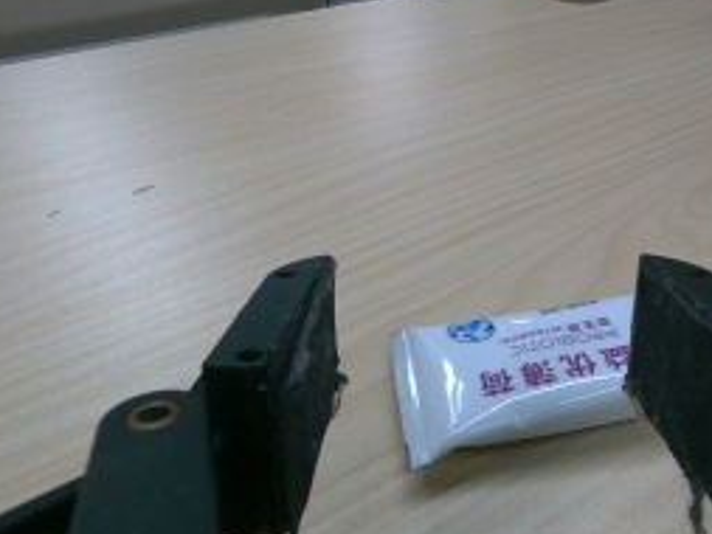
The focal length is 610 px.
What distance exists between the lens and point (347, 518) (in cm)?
13.5

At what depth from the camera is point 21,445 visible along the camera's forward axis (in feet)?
0.525

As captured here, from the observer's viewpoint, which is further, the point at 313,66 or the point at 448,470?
the point at 313,66

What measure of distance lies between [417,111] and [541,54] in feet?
0.361

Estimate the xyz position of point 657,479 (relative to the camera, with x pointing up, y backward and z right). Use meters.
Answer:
(-0.049, -0.134, 0.069)

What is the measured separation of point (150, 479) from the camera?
60 mm

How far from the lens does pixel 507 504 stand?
0.437 ft

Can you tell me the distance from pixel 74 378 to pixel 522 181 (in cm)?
17.0

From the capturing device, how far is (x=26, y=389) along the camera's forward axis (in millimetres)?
175

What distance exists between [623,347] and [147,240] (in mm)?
164

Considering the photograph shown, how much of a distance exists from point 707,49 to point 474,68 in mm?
152

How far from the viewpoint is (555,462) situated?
14.0 cm

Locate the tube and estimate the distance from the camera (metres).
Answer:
[516,375], 0.144 metres

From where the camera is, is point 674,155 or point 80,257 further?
point 674,155

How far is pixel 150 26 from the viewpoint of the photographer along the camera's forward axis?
148.0cm

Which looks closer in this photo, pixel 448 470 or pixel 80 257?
pixel 448 470

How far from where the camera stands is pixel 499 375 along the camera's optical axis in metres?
0.145

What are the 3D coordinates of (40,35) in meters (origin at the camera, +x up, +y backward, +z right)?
(0.499, -1.394, -0.668)
